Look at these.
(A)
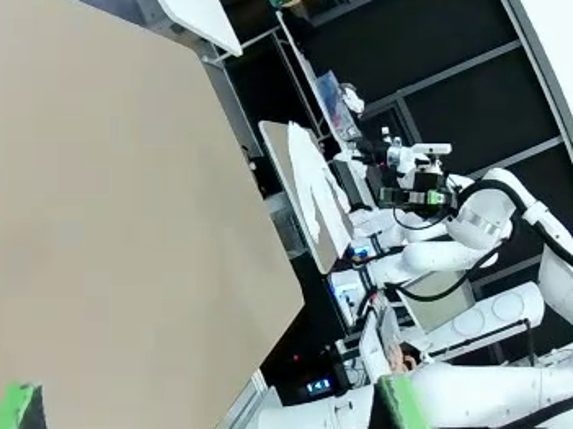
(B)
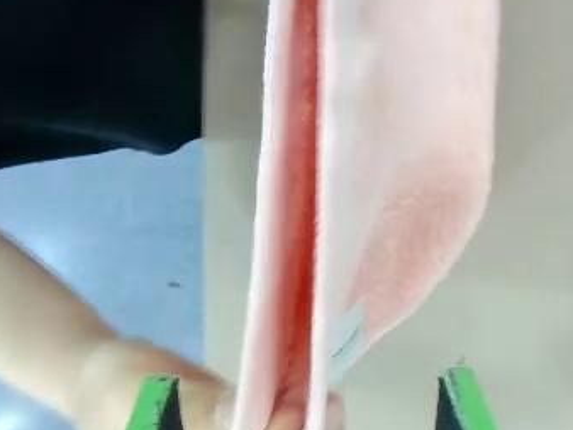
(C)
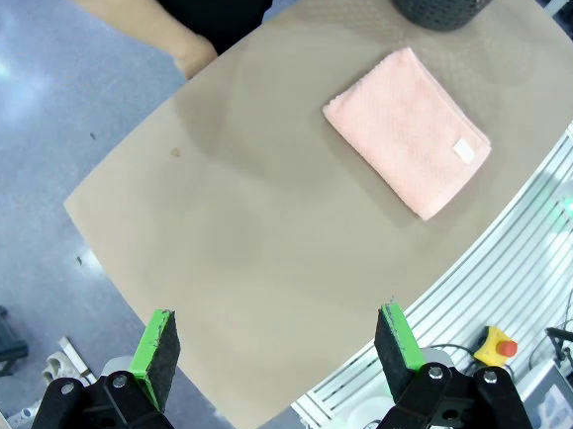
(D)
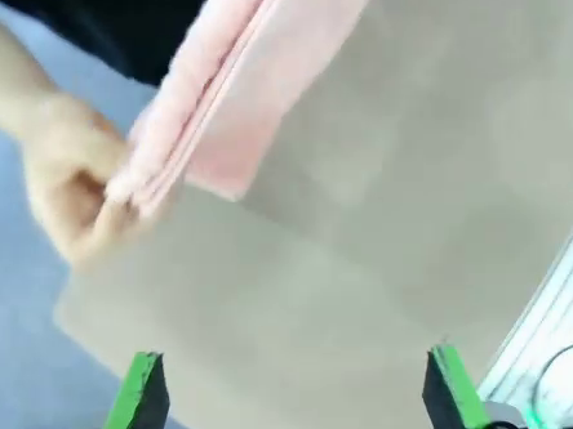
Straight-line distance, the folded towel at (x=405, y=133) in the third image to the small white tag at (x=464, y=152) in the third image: one hundred thirteen millimetres.
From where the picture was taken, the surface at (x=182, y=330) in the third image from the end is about one thousand eight hundred sixty-five millimetres away.
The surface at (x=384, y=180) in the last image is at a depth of six hundred two millimetres.
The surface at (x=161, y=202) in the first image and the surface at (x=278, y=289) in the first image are four hundred one millimetres apart.
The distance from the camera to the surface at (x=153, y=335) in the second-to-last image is one hundred nineteen millimetres.
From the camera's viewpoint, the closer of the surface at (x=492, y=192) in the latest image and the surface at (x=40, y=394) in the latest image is the surface at (x=492, y=192) in the latest image.
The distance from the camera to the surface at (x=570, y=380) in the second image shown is five hundred nineteen millimetres.
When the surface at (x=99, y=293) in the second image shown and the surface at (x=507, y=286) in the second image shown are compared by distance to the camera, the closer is the surface at (x=507, y=286) in the second image shown.
